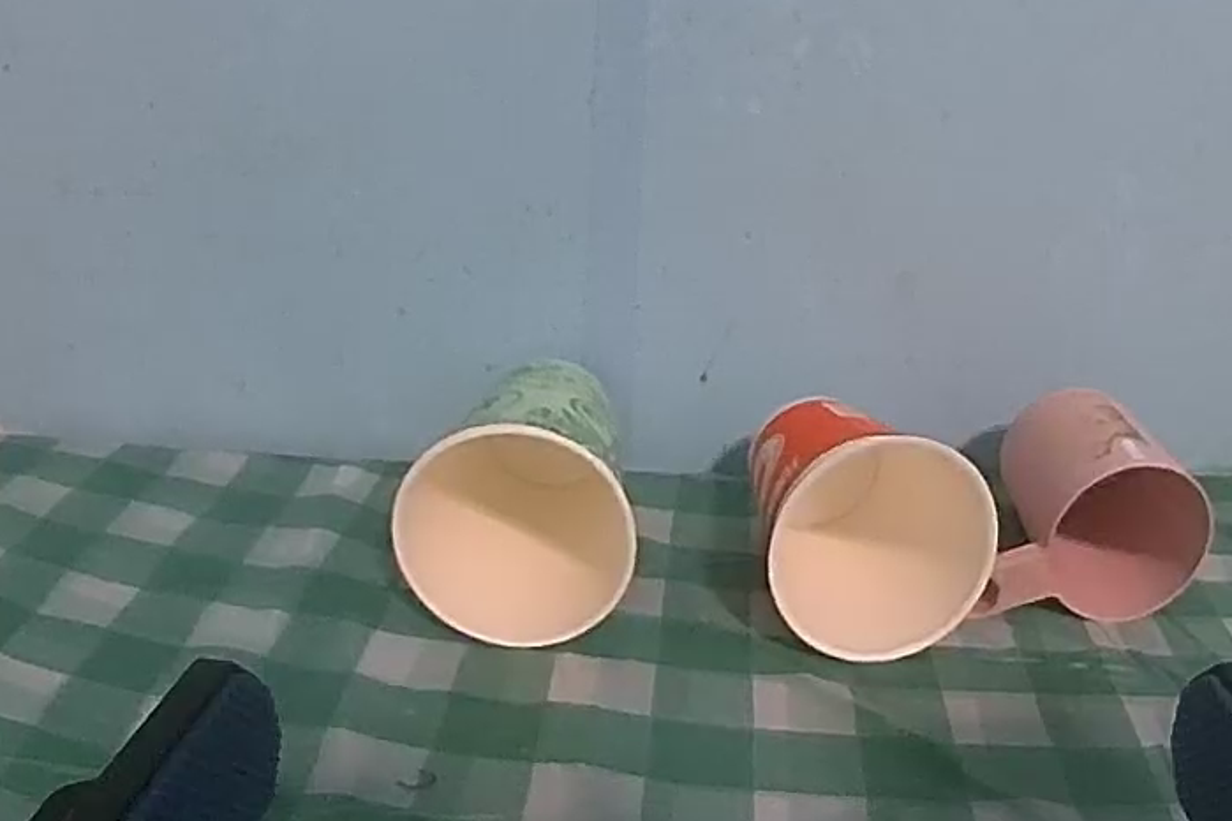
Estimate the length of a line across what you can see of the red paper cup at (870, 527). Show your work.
Actual span: about 9.0 cm
Endpoints: (759, 540), (997, 513)
Span in pixels = sqrt((997 - 759)^2 + (540 - 513)^2) = 240 px
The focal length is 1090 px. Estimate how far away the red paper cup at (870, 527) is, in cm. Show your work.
Distance from the camera = focal length * actual span / span in pixels = 1090 * 9.0 / 240 = 40.9 cm
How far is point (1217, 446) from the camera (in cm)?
56.2
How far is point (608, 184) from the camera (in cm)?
48.1
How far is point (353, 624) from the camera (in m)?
0.383
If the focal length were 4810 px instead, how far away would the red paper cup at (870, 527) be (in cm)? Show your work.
Distance from the camera = focal length * actual span / span in pixels = 4810 * 9.0 / 240 = 180.4 cm
